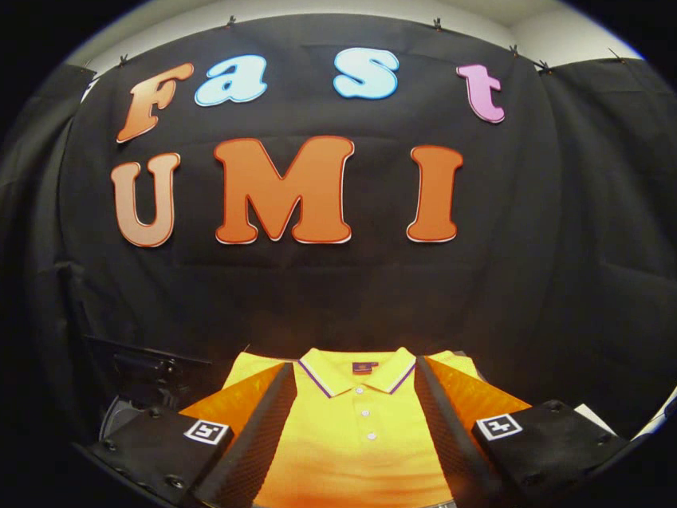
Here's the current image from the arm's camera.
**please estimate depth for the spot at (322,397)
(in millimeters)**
298 mm

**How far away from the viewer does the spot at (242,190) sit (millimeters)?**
670 mm

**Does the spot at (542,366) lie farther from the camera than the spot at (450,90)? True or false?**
true

